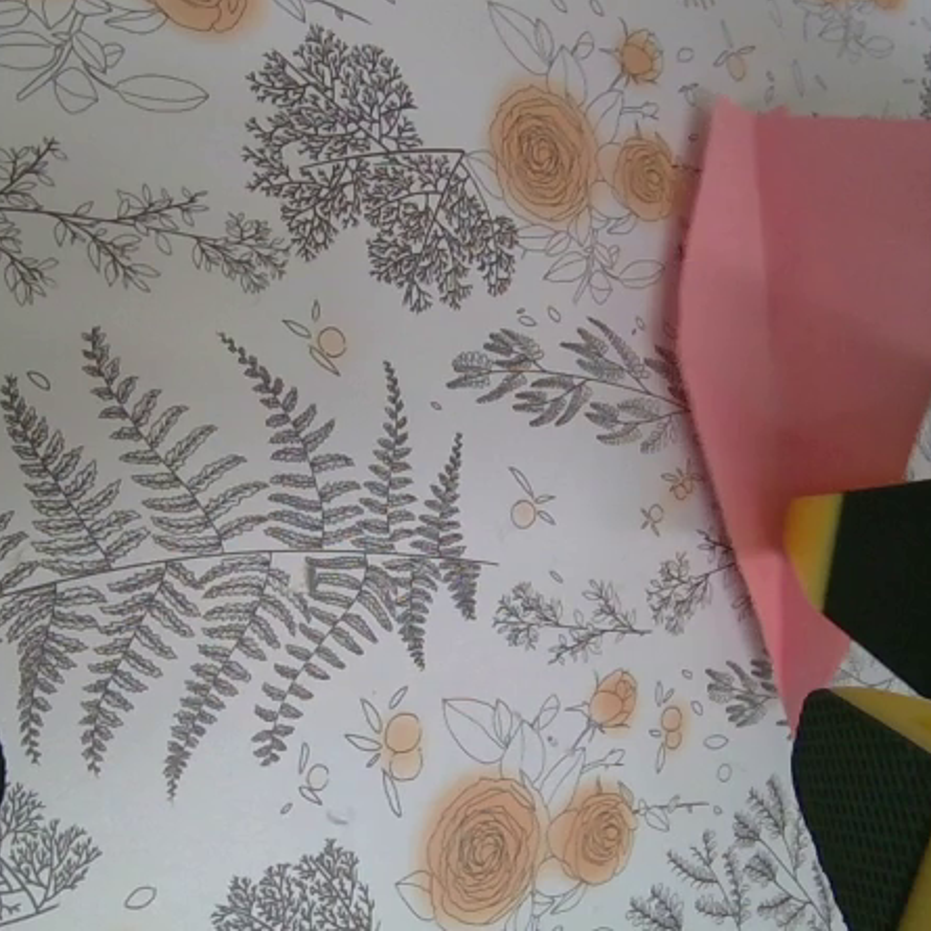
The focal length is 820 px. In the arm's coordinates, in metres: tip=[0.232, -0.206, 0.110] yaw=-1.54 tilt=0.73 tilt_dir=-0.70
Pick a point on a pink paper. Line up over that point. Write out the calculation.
Pink paper: pixel (839, 231)
Where the gripper would land: (163, 616)
Error right in the image ≈ 0.210 m
Error up in the image ≈ 0.108 m
Image right, in the arm's axes = (cos(yaw), sin(yaw)) = (cos(-1.54), sin(-1.54)) = (0.031, -1.000)
Image up, in the arm's axes = (-sin(yaw), cos(yaw)) = (1.000, 0.031)
Move = error right × image right + error up × image up = 0.210 × (0.031, -1.000) + 0.108 × (1.000, 0.031) = (0.115, -0.207) m
New position = tip + move = (0.232, -0.206) + (0.115, -0.207) = (0.347, -0.413) m
Distance to move = √(0.115² + (-0.207)²) = 0.237 m
Lined up already (within 0.02 m)? 0.237 ≥ 0.02, so no
